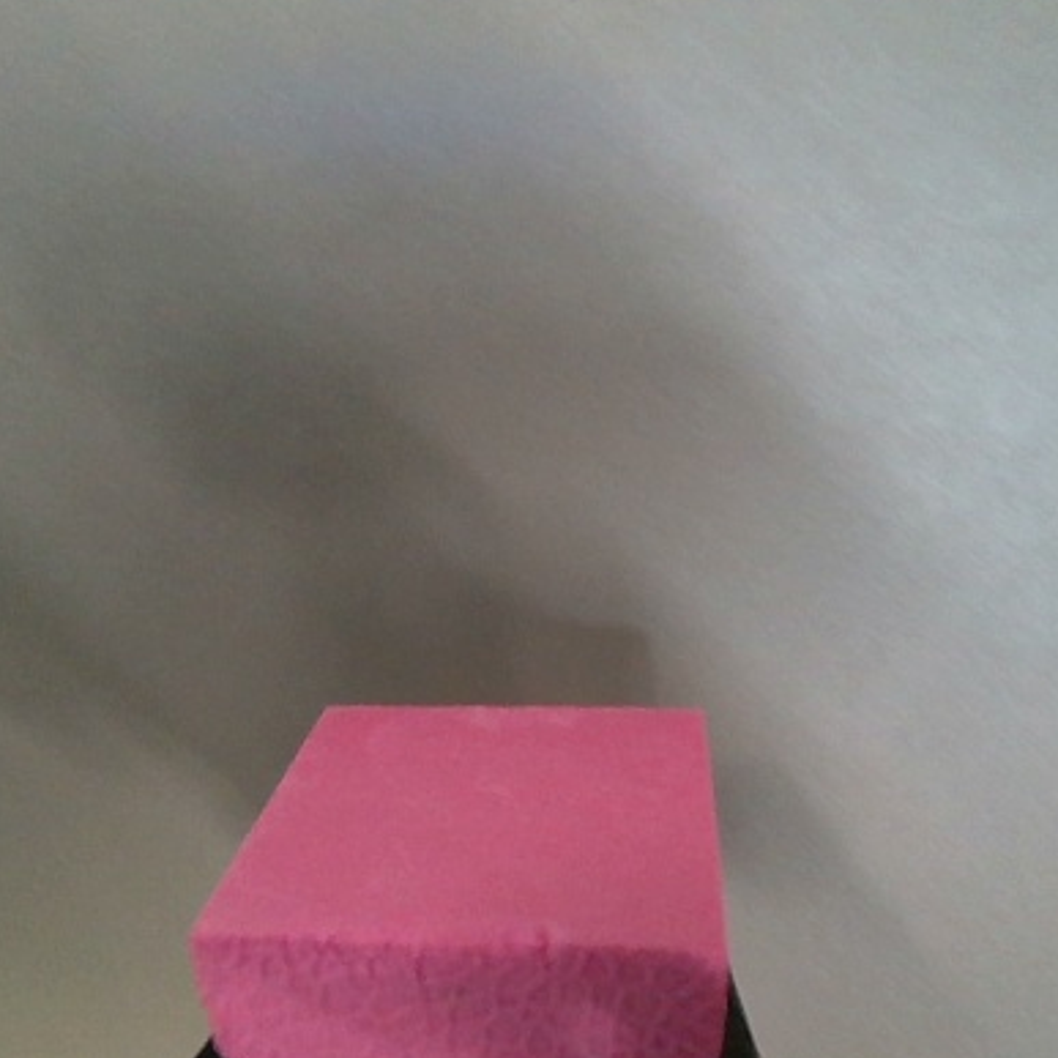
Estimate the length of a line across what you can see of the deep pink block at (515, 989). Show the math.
Actual size ≈ 5.8 cm
Edge pixels: (200, 989), (725, 989)
Size in the image = 725 − 200 = 525 px
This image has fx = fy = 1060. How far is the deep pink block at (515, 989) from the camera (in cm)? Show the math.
Distance from the camera = focal length × actual size / size in the image = 1060 × 5.8 / 525 = 11.7 cm
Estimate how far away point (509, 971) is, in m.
0.115
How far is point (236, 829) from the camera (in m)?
0.223
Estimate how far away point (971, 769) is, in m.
0.197
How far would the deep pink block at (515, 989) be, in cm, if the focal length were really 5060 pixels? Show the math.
Distance from the camera = focal length × actual size / size in the image = 5060 × 5.8 / 525 = 55.9 cm
